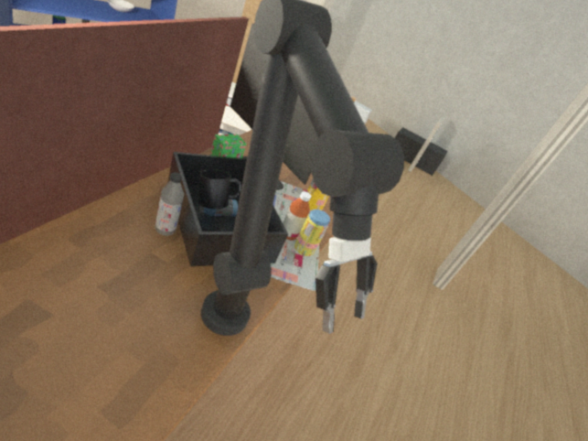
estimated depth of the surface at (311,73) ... 63 centimetres
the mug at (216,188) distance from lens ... 118 centimetres
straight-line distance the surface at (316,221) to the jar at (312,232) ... 4 centimetres
